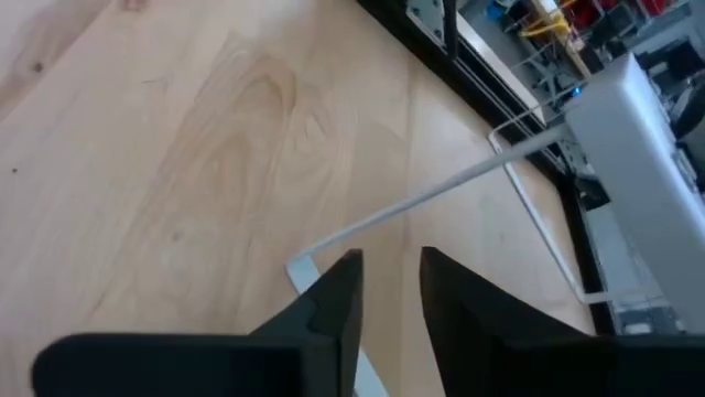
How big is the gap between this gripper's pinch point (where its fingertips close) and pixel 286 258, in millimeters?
61

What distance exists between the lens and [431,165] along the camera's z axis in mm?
269

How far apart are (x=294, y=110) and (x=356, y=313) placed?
137mm

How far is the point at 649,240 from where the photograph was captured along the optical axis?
0.079 m

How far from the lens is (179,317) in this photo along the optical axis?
4.66 inches

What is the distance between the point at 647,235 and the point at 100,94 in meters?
0.171

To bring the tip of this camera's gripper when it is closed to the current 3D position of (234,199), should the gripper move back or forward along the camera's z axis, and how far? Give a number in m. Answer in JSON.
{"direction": "forward", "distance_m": 0.039}

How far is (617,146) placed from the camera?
0.075m

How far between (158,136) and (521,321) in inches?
5.36

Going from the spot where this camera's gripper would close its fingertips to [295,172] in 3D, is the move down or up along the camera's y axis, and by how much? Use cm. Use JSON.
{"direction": "up", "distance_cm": 3.2}

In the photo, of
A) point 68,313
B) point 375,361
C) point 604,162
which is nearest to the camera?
point 604,162

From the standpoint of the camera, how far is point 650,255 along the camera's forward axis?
80 mm

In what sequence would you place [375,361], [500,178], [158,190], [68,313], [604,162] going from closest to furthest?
1. [604,162]
2. [68,313]
3. [158,190]
4. [375,361]
5. [500,178]

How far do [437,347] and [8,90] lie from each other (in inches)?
5.81

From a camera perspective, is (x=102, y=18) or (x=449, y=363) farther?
(x=102, y=18)

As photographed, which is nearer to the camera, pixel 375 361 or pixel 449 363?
pixel 449 363

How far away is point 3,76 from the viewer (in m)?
0.110

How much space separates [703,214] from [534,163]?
409mm

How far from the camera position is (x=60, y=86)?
11.9cm

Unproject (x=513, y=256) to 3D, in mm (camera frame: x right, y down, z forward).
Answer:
(140, 50, 310)

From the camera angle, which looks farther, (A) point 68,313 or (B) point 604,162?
(A) point 68,313

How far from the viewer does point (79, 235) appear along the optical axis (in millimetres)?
108

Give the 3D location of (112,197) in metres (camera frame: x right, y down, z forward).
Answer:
(-0.081, -0.001, 0.118)

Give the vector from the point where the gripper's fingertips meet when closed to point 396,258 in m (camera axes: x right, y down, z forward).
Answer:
(0.014, 0.015, 0.094)

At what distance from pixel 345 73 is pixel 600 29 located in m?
3.556

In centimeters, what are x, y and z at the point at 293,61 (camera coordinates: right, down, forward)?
(-3.5, -8.0, 20.6)

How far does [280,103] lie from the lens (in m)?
0.187
